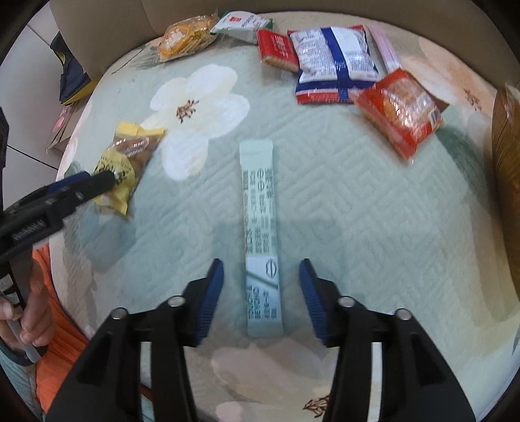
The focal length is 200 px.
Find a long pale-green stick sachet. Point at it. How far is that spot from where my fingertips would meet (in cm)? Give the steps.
Where the fingertips would meet: at (260, 270), depth ≈ 12.9 cm
Long pale-green stick sachet: at (260, 234), depth ≈ 14.0 cm
Ahead = object depth - fingertip depth = 14.0 - 12.9 = 1.1 cm
Right of the fingertips ≈ 0.0 cm
Down from the fingertips ≈ -2.3 cm
Distance = sqrt(ahead^2 + right^2 + down^2) = sqrt(1.1^2 + 0.0^2 + (-2.3)^2) = 2.5 cm
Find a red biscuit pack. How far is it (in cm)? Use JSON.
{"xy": [278, 51], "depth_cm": 14.0}
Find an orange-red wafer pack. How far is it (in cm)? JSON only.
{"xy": [401, 110], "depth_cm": 11.0}
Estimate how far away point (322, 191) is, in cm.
14.0
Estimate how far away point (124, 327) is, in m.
0.057
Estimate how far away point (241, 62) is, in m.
0.173
